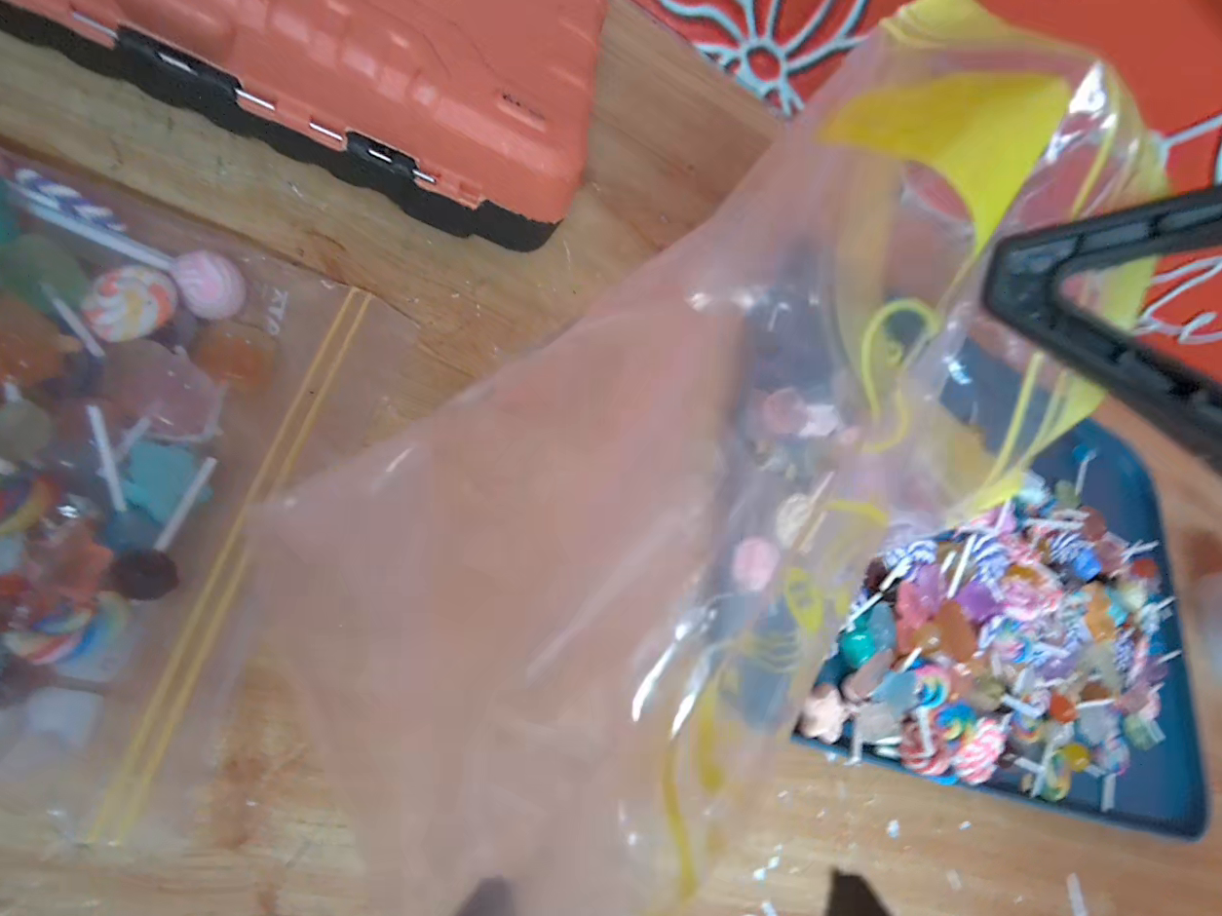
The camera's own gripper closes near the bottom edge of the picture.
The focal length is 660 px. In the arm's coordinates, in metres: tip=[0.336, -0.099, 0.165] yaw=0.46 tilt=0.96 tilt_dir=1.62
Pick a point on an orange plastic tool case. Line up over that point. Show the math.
Orange plastic tool case: pixel (413, 80)
Where the gripper would land: (441, 858)
Offset right in the picture ≈ -0.049 m
Offset up in the picture ≈ 0.234 m
Picture right, in the arm's axes = (cos(yaw), sin(yaw)) = (cos(0.46), sin(0.46)) = (0.896, 0.444)
Picture up, in the arm's axes = (-sin(yaw), cos(yaw)) = (-0.444, 0.896)
Move = offset right × picture right + offset up × picture up = -0.049 × (0.896, 0.444) + 0.234 × (-0.444, 0.896) = (-0.148, 0.188) m
Goal = tip + move = (0.336, -0.099) + (-0.148, 0.188) = (0.188, 0.089) m
Distance to move = √((-0.148)² + 0.188²) = 0.239 m
Already lined up (within 0.02 m)? 0.239 ≥ 0.02, so no
